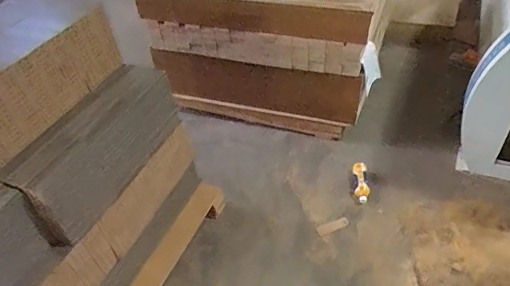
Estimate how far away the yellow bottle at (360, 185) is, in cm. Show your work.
Edge pixels: (359, 162), (362, 204)
Actual span: about 19.8 cm
Span in the image = sqrt((362 - 359)^2 + (204 - 162)^2) = 42 px
Focal length: about 410 px
Depth = focal length * actual span / span in the image = 410 * 19.8 / 42 = 193.3 cm
